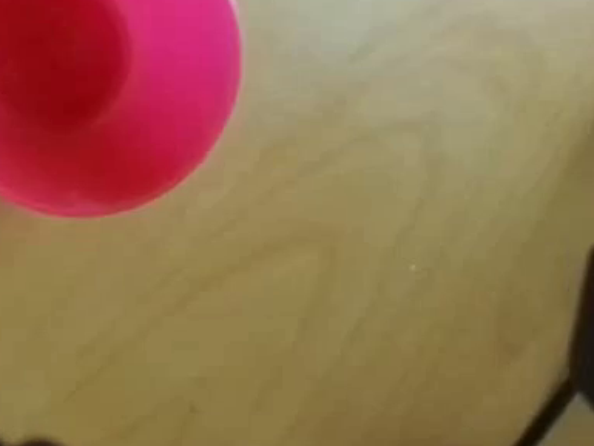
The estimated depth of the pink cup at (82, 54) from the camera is 0.33 meters.
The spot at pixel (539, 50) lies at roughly 0.39 meters from the camera.
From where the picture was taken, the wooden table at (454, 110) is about 0.38 meters away.
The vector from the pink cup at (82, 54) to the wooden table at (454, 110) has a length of 0.12 meters.
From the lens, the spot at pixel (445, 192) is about 0.39 meters away.
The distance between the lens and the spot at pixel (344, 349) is 0.39 meters.
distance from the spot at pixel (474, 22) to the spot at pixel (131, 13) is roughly 0.11 meters
